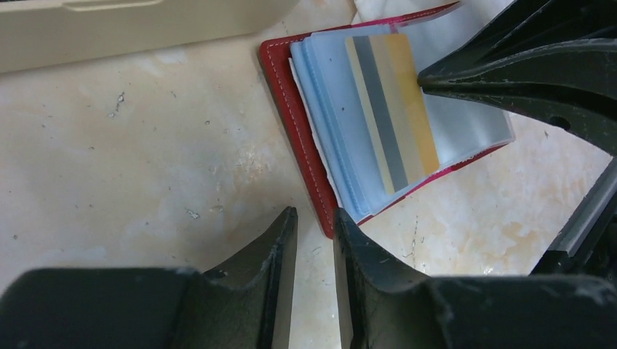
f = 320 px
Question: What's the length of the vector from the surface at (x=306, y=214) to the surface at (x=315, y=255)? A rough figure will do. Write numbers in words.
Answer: two centimetres

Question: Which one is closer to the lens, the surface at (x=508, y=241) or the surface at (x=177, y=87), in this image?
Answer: the surface at (x=177, y=87)

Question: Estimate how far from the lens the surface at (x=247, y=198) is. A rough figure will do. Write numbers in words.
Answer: fourteen centimetres

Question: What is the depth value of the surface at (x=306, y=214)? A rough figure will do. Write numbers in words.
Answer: sixteen centimetres

